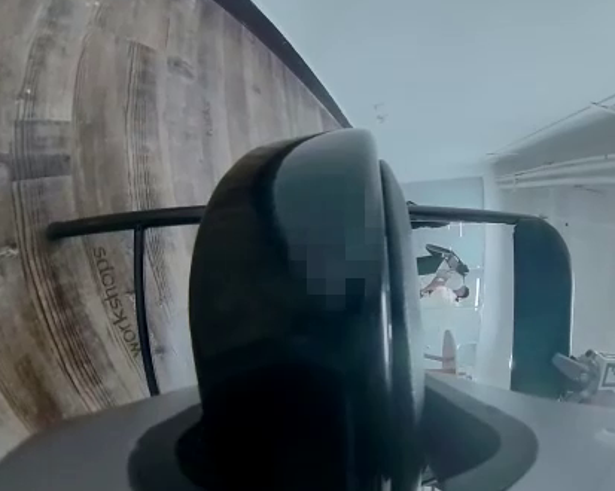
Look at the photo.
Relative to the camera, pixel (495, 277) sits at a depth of three hundred sixty-five centimetres.
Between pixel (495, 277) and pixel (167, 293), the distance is five hundred twenty-six centimetres.
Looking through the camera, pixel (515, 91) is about ninety-six centimetres away.
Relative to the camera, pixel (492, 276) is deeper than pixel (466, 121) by two hundred eight centimetres.
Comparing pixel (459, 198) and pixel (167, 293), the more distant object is pixel (459, 198).
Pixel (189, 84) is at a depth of forty-six centimetres.
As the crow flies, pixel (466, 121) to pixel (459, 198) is two hundred ninety-eight centimetres.
